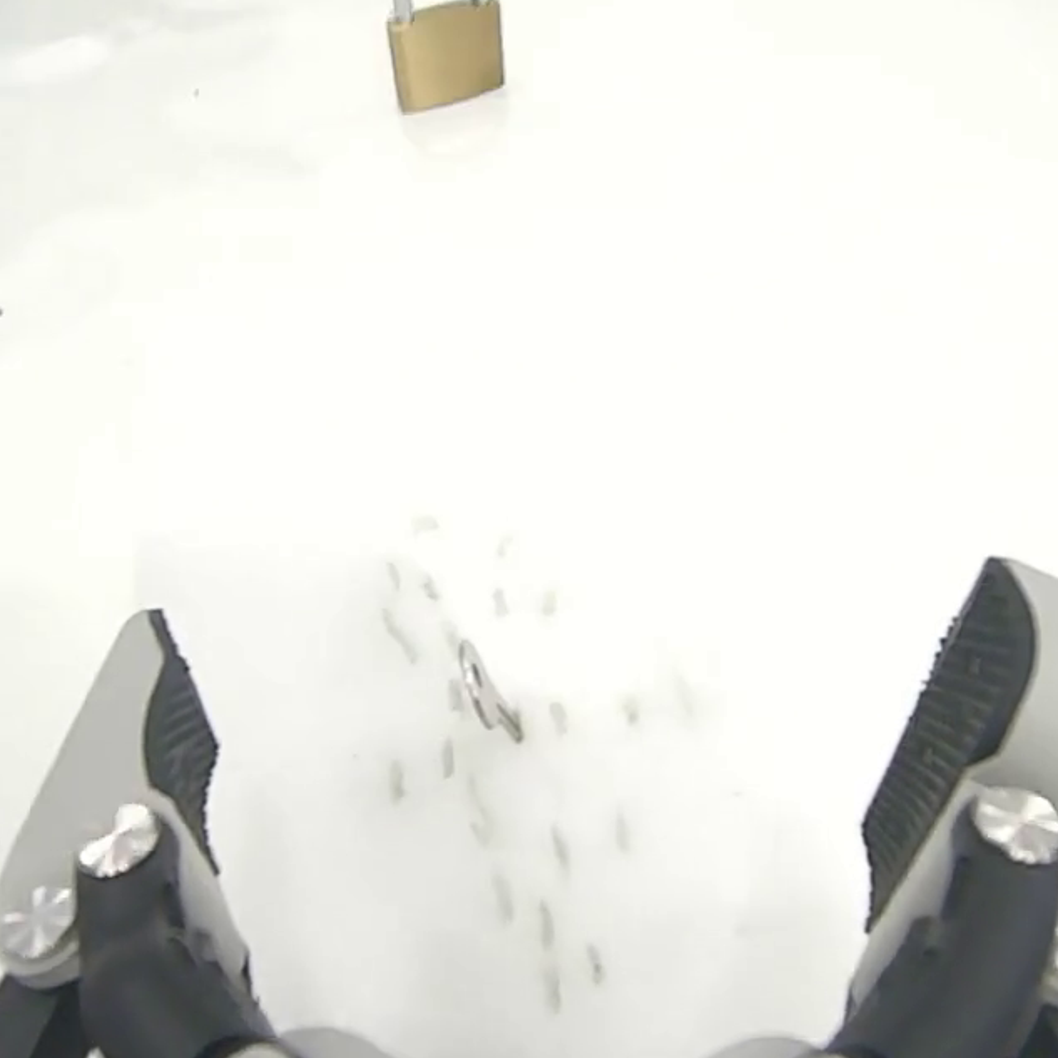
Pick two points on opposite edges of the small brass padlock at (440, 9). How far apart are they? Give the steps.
Real size ≈ 4.3 cm
Opposite edges: (387, 18), (496, 0)
Size in the image = √((496 - 387)² + (18 - 0)²) = 110 px
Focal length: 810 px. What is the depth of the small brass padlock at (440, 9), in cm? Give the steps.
Depth = focal length × real size / size in the image = 810 × 4.3 / 110 = 31.7 cm
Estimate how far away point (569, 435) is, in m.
0.235
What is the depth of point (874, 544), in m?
0.215
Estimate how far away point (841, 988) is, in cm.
16.1
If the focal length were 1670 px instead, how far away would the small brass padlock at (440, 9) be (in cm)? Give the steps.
Depth = focal length × real size / size in the image = 1670 × 4.3 / 110 = 65.3 cm
